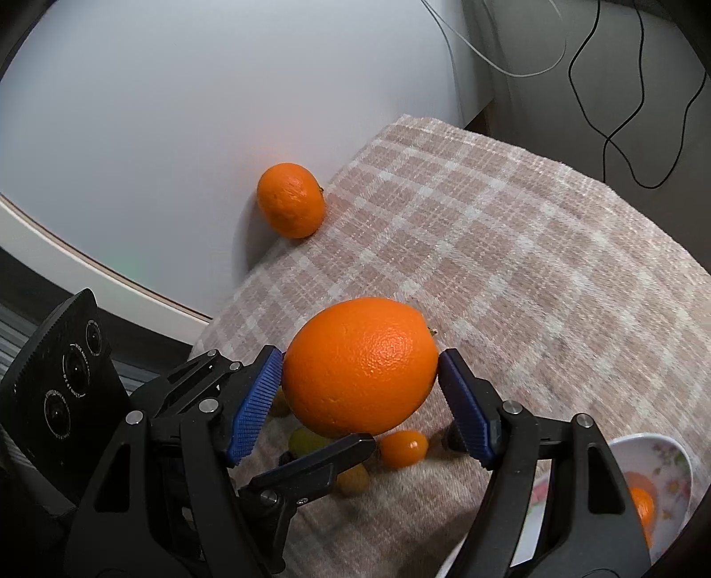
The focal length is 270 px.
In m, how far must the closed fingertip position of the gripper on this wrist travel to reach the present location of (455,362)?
0.048

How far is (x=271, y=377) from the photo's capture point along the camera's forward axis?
10.0 centimetres

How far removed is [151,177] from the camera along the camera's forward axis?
18.1cm

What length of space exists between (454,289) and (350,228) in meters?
0.111

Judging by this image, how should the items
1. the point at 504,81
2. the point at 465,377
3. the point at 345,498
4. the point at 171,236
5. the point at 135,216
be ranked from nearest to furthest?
the point at 465,377, the point at 345,498, the point at 135,216, the point at 171,236, the point at 504,81

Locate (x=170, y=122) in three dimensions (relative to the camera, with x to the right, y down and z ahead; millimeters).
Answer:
(-161, -138, 165)

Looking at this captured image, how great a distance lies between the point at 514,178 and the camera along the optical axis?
0.620 ft

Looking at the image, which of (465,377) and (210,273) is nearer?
(465,377)

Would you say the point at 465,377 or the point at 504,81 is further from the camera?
the point at 504,81

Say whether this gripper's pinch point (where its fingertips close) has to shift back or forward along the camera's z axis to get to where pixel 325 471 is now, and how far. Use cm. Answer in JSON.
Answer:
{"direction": "back", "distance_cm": 4.4}

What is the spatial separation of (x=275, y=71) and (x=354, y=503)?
36.3 cm

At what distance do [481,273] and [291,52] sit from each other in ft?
0.867

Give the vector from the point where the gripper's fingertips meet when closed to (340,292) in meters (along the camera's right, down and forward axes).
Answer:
(-0.014, -0.028, 0.090)

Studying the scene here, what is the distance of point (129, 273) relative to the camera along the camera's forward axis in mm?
208

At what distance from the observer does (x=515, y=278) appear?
0.162 meters

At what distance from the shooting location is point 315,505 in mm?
148

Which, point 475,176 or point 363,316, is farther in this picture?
point 475,176

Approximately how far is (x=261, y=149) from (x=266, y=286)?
0.451ft

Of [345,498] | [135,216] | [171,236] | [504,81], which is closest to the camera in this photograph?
[345,498]

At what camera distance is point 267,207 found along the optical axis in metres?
0.230

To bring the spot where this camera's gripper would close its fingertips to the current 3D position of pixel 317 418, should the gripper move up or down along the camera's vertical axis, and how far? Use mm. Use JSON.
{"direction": "down", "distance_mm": 18}

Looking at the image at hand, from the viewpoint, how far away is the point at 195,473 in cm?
4.5

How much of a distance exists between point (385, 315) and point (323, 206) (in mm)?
171

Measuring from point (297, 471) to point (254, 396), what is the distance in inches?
1.36

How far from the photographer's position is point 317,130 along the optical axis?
0.263 m

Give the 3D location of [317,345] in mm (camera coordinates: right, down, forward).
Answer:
(-15, 25, 103)

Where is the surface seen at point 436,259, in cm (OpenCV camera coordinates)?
(5.8, -1.6, 19.4)
